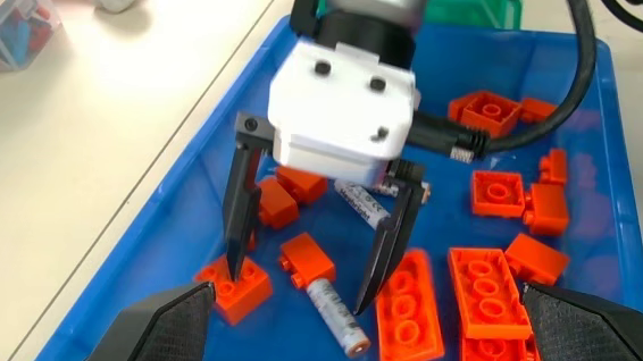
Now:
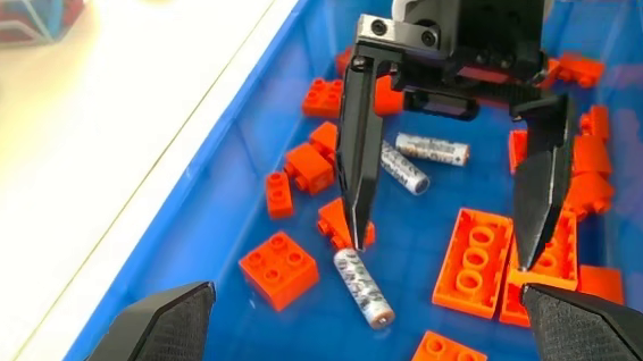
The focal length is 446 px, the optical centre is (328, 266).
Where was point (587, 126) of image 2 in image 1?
[547, 169]
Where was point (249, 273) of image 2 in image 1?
hidden
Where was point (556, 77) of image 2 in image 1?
[518, 119]
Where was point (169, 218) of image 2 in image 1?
[122, 255]
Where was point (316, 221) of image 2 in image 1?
[278, 257]
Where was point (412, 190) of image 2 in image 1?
[374, 226]
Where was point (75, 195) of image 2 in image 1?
[36, 220]
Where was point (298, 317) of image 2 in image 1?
[254, 354]
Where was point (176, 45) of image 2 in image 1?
[150, 70]
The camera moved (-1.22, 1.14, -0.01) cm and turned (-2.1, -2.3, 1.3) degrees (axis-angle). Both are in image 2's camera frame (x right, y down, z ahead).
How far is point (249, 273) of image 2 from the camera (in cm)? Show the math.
In image 1: hidden, so can't triangulate
Depth ~ 23.1 cm
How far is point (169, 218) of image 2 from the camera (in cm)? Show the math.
In image 1: (122, 255)
Lens distortion: small
Corrected for the turn = (122, 255) rotated by (2.1, 2.3, -1.3) degrees = (143, 243)
Parallax in x = 143 - 169 = -26 px
Pixels from centre = 143 - 328 = -185 px
Depth = (focal length * move right - pixels from centre * move ahead) / parallax = (446 * (-1.22) - (-185) * (-0.01)) / (-26) = (-544.12 - 1.85) / (-26) = -545.97 / (-26) = 21.0 cm
